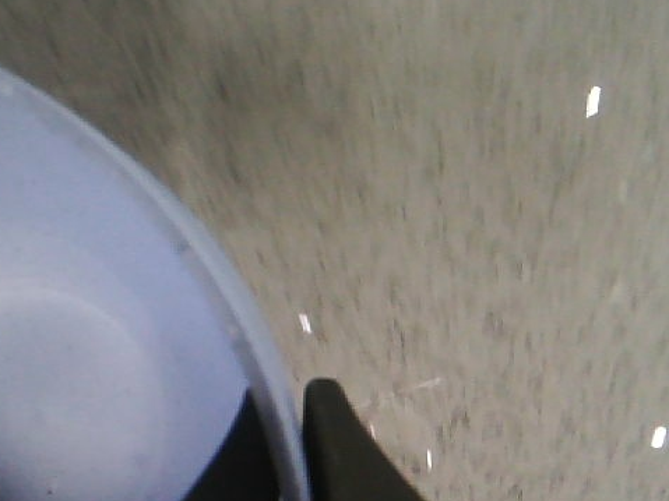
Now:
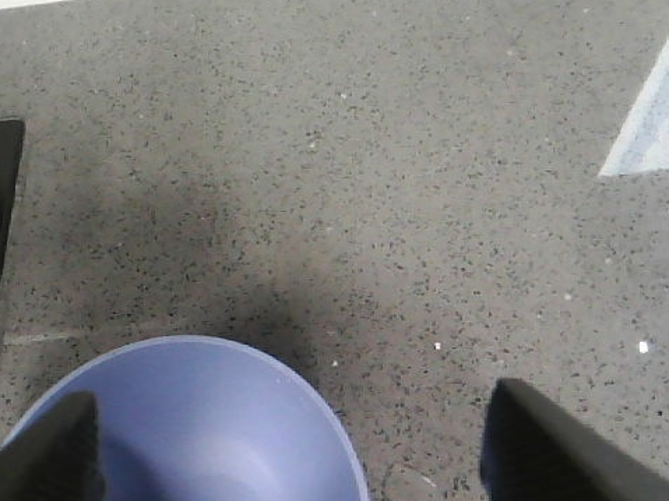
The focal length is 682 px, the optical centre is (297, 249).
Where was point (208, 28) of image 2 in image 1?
out of view
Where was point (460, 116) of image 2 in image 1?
out of view
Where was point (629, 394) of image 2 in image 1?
out of view
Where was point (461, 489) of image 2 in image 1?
[461, 430]
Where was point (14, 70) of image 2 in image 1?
out of view
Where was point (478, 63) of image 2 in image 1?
out of view
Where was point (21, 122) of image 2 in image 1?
out of view
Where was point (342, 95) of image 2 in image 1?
out of view
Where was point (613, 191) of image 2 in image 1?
out of view
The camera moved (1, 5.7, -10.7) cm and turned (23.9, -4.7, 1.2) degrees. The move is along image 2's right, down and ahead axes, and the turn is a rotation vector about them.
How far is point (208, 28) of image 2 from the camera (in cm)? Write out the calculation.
In image 1: out of view, so can't triangulate
Depth ~ 46.6 cm
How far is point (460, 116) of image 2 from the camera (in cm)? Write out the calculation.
In image 1: out of view, so can't triangulate
Depth ~ 40.9 cm
